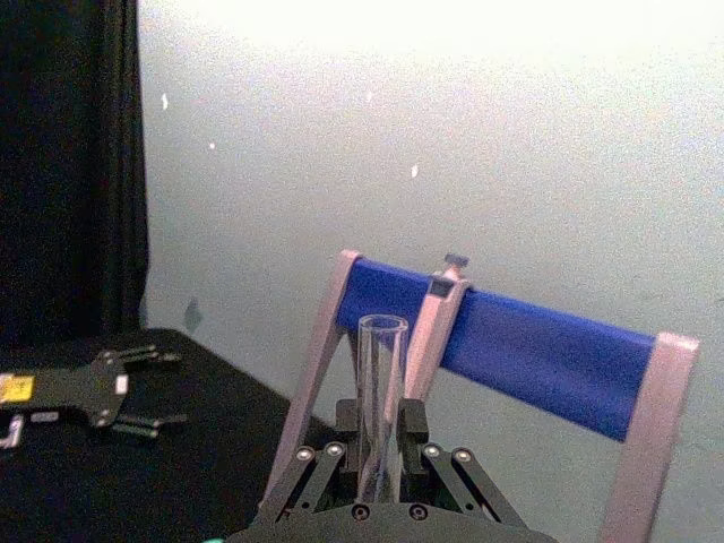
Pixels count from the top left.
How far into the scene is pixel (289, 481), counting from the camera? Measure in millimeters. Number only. 124
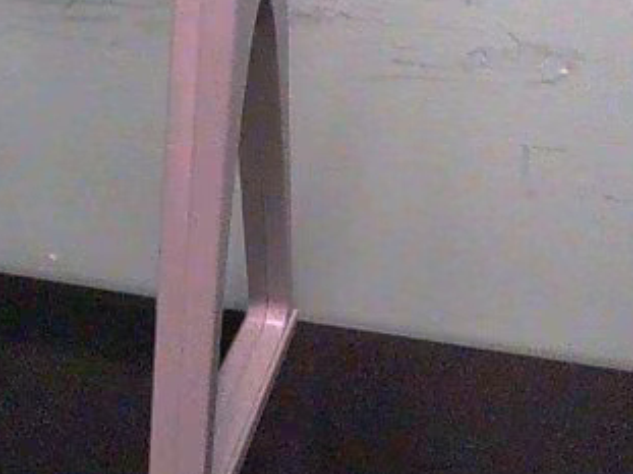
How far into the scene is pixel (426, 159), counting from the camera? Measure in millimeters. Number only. 401
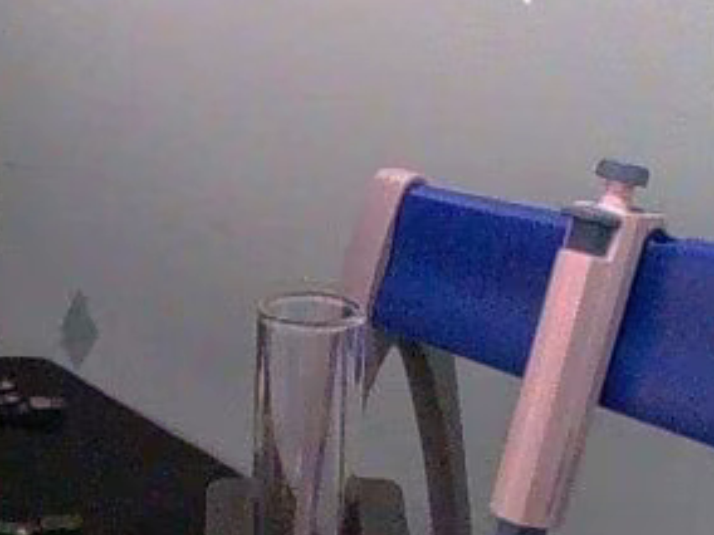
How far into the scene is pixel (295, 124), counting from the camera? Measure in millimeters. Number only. 671
